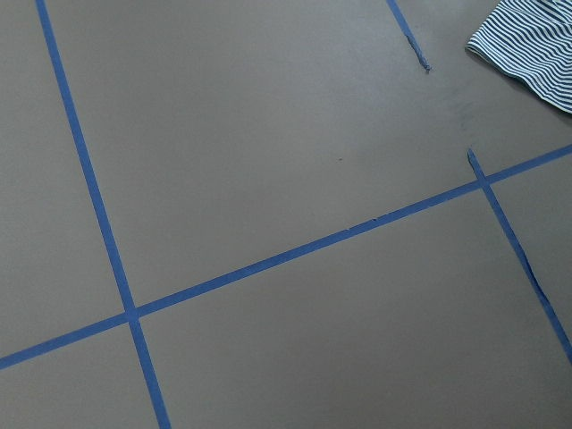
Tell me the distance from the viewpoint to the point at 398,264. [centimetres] It's about 44.4 centimetres away.
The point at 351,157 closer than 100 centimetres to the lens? yes
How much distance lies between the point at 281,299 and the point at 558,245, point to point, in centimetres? Somewhere around 31.6 centimetres.
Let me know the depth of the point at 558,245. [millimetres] Around 464 millimetres.
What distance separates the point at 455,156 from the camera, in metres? Somewhere near 0.479 metres.
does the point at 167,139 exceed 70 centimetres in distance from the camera no
